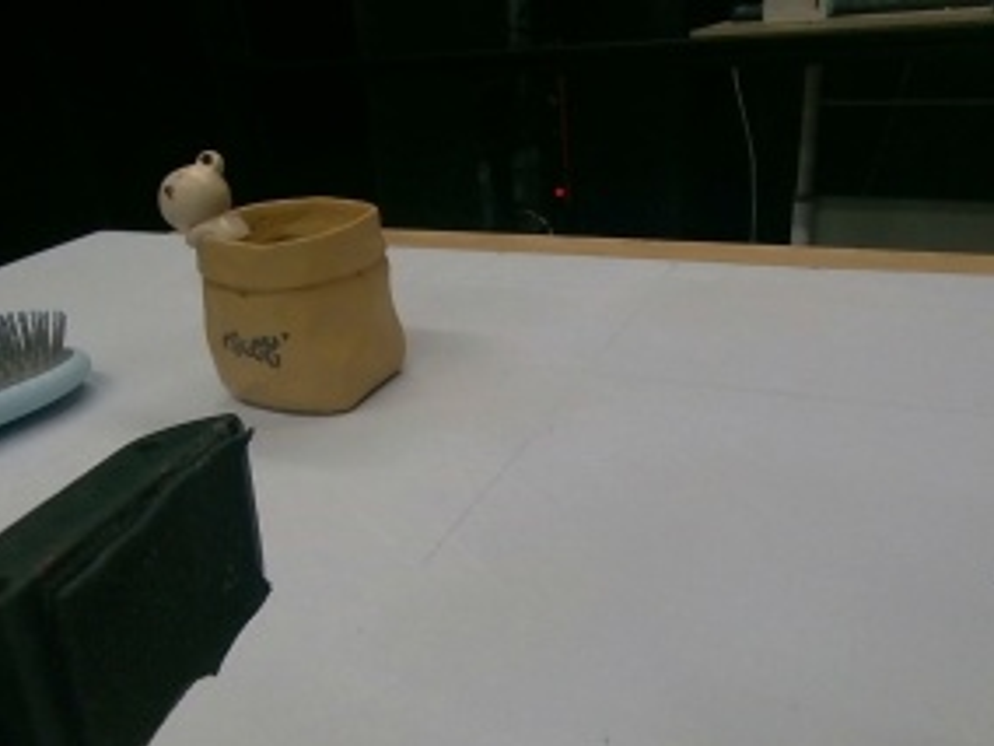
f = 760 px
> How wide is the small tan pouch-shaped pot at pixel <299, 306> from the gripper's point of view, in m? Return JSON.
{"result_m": 0.080}
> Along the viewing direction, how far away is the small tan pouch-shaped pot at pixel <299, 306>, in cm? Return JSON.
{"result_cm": 30.2}
